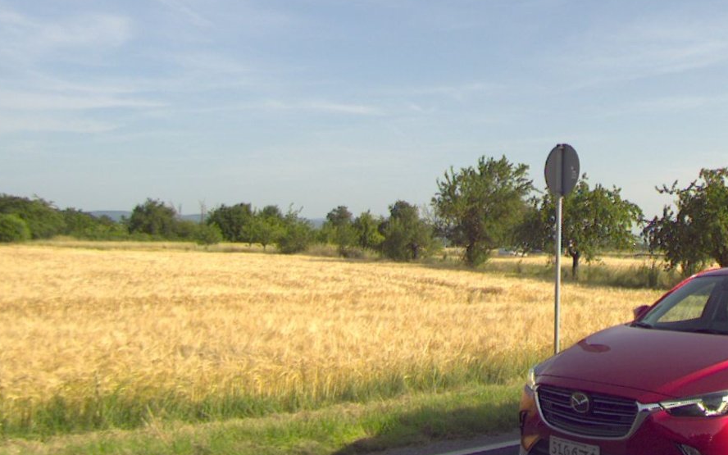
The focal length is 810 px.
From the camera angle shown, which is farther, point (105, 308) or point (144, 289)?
point (144, 289)

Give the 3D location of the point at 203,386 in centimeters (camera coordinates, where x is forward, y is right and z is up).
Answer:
(974, -183, -179)

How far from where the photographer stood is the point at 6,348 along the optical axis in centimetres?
1059

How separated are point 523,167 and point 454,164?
14.2 feet

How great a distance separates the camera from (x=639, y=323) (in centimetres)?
580

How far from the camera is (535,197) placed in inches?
1620

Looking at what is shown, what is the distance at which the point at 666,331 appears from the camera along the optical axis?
5.35 m

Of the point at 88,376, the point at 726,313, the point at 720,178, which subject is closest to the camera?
the point at 726,313

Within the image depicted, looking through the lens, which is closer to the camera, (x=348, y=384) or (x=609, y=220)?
(x=348, y=384)

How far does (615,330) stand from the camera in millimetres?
5735

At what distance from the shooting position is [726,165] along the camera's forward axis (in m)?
32.2

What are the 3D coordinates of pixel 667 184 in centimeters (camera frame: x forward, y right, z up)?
(3570, 1383, 192)

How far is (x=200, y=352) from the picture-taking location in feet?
36.5

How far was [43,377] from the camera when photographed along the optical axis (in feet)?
30.7

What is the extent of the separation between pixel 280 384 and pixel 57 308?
10.1 meters

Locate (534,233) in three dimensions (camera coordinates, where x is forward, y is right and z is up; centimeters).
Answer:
(4154, 891, -26)

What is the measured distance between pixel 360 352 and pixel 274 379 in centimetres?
188

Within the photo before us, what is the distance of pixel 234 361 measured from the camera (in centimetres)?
1040

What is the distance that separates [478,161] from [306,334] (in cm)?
3890

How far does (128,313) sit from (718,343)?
13.4m

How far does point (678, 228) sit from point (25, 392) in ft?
100

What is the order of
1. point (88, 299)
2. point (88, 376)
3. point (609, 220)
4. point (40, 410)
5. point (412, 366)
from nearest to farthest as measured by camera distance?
point (40, 410), point (88, 376), point (412, 366), point (88, 299), point (609, 220)

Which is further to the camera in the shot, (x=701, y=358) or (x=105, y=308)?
(x=105, y=308)
